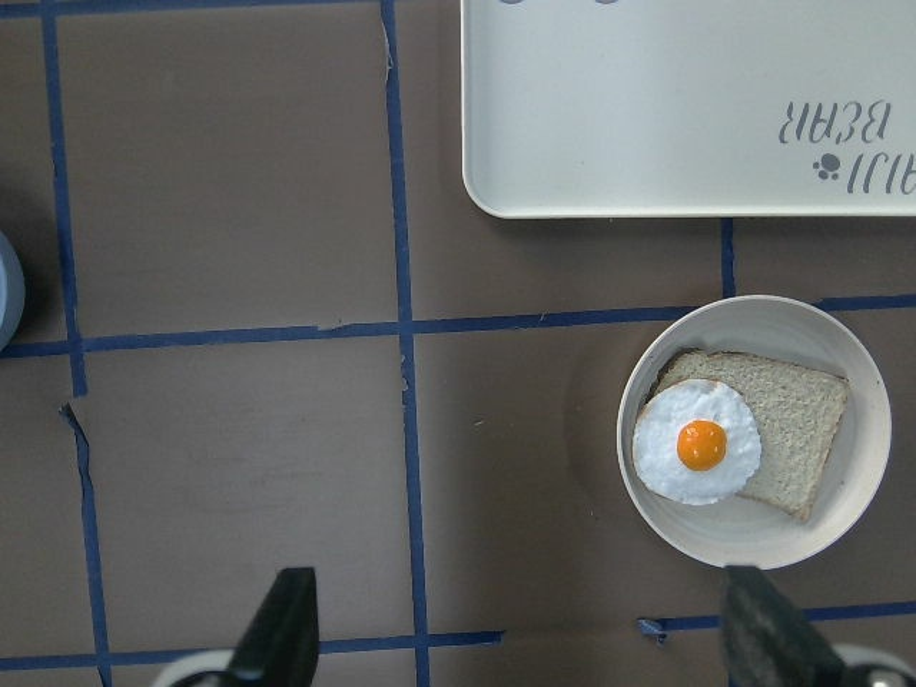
Is the bread farther left than the robot hand? Return a boolean. -> False
Quick question: does the plate seen at (736, 530) need to move left to line up with the motionless gripper? Return a boolean. -> True
Is the gripper's fingertip position short of the bread after moving 0.6 m forward? Return a boolean. -> False
Using the plate seen at (736, 530) as the anchor, which vertical direction in the image is the bread? Answer up or down. -> Up.
